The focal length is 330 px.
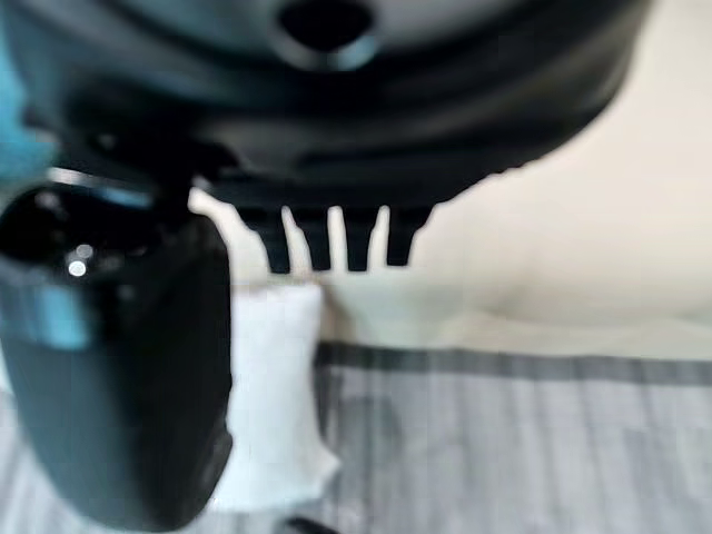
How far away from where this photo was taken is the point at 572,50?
0.048 meters

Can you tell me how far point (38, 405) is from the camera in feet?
0.269

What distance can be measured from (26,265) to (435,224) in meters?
0.237

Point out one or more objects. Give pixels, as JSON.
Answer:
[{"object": "cream cushion", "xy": [534, 250]}]

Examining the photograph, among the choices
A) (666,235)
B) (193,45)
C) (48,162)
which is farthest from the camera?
(666,235)

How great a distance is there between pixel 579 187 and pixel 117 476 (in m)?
0.304

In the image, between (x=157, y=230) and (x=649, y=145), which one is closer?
(x=157, y=230)

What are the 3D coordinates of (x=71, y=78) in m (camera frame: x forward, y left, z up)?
(0.050, 0.043, 0.030)

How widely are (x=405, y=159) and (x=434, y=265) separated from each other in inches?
8.58

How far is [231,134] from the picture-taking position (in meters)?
0.058

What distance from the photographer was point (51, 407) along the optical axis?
0.268 feet

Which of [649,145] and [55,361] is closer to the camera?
[55,361]

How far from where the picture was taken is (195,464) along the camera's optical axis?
11.2 cm

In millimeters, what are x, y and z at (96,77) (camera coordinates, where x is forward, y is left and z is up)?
(49, 38, 30)

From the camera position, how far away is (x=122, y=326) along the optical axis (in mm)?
77

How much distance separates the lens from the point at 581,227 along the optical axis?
0.247m

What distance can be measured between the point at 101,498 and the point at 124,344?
5.7 centimetres

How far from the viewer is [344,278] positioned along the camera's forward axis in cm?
29.6
